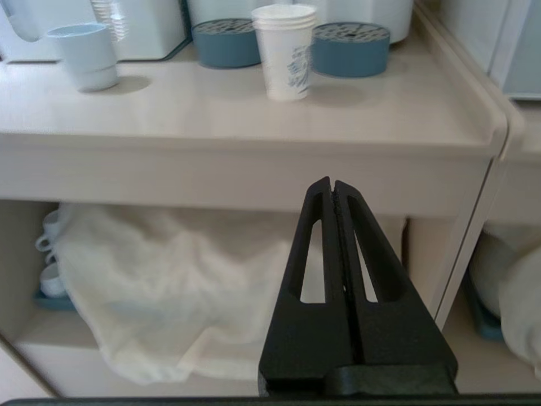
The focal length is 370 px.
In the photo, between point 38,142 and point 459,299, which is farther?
point 459,299

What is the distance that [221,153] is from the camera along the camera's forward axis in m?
0.418

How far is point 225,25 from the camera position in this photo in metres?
0.604

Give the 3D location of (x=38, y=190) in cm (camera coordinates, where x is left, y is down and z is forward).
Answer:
(30.3, -1.7, 50.6)

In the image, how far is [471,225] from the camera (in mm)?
434

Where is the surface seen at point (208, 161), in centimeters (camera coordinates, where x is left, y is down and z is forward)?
(7.0, -4.8, 43.0)

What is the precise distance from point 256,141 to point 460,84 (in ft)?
0.889

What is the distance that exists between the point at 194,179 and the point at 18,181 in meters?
0.238

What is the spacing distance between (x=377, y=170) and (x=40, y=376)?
3.016 feet

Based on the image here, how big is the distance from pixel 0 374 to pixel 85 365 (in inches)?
8.39

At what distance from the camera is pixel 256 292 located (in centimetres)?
69.6

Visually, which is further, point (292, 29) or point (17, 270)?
point (17, 270)

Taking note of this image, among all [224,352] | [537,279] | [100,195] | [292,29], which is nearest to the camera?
[292,29]

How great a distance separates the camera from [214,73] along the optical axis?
22.63 inches

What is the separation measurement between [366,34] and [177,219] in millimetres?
474

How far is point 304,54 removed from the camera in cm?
43.9

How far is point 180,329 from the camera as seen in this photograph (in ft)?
2.537

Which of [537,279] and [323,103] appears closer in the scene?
[323,103]

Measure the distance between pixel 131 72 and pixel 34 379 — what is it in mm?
734

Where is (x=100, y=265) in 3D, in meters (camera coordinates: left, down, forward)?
(0.339, 0.125, 0.764)

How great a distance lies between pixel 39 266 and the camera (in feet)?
2.841

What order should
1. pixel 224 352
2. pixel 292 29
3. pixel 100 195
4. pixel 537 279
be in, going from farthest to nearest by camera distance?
pixel 224 352 > pixel 537 279 > pixel 100 195 > pixel 292 29

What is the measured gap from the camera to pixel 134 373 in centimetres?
76.8
